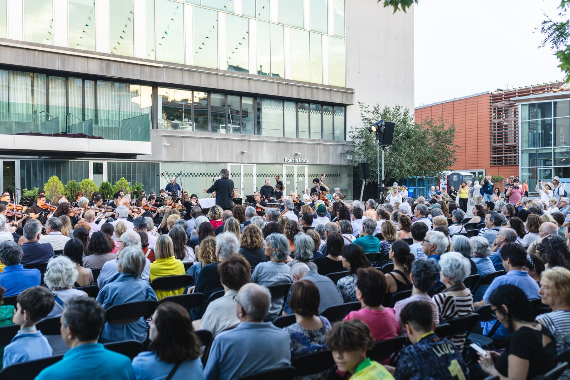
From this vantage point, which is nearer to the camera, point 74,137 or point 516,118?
point 74,137

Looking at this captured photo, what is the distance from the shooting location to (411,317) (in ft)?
9.34

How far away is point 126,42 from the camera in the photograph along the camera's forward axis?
2022 centimetres

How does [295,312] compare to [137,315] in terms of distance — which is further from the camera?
[137,315]

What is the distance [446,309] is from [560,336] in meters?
0.95

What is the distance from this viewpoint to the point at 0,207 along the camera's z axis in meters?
8.77

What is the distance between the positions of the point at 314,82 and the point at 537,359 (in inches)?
977

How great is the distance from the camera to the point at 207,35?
2253 cm

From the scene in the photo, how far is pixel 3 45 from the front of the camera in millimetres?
17312

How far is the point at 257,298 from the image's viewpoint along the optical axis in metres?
2.94

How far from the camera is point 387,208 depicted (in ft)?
34.7

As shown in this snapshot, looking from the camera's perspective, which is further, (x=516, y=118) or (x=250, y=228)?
(x=516, y=118)

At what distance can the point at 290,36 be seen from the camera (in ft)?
83.7

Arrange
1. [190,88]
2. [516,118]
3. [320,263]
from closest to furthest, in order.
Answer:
1. [320,263]
2. [190,88]
3. [516,118]

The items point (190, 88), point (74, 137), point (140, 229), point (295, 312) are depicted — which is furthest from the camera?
point (190, 88)

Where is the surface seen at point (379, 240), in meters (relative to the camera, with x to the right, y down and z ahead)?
(1.59, 0.84, 7.49)

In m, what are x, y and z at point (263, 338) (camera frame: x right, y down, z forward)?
(-0.14, 0.96, 2.88)

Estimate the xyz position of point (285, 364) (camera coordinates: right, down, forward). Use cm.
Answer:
(0, 114, 291)

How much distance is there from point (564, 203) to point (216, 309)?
477 inches

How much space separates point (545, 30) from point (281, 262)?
13.7ft

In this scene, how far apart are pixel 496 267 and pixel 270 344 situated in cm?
447

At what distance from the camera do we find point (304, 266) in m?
4.74

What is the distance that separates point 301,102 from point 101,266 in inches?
863
